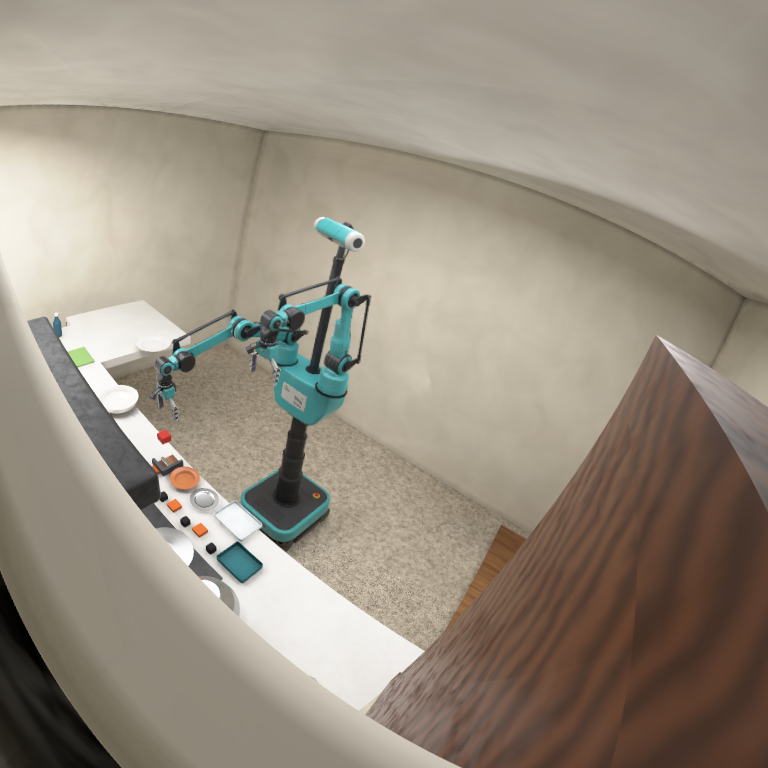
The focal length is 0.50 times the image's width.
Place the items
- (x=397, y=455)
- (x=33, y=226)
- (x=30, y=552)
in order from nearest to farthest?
(x=30, y=552)
(x=33, y=226)
(x=397, y=455)

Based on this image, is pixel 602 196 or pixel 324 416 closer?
pixel 602 196

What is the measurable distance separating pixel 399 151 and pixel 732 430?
3.296 metres

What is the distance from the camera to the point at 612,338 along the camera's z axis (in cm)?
241.4

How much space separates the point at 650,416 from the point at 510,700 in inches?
8.21

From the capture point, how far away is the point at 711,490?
0.109 metres

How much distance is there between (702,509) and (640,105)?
74.8 cm

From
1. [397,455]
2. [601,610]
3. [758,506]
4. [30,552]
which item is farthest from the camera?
[397,455]

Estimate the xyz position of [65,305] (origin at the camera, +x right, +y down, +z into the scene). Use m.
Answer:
(-2.778, -0.685, 2.524)

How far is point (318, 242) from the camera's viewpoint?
3.467 m

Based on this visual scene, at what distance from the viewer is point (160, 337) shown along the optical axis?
250.1 cm

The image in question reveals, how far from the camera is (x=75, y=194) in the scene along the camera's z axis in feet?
7.015

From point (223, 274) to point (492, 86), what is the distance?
3943 mm

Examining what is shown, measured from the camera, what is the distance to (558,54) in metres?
0.431

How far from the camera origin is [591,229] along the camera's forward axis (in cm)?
226.8

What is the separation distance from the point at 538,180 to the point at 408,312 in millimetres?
1587

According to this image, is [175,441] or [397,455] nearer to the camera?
[175,441]

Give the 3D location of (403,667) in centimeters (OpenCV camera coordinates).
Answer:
(6.9, 100.8, 111.9)

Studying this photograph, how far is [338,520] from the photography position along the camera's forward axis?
2.804 meters

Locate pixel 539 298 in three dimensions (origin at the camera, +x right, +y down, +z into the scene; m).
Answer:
(1.133, -0.623, 2.619)

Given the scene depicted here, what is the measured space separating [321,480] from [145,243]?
2724mm

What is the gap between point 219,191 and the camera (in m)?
3.380

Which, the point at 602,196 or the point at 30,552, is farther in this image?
the point at 602,196
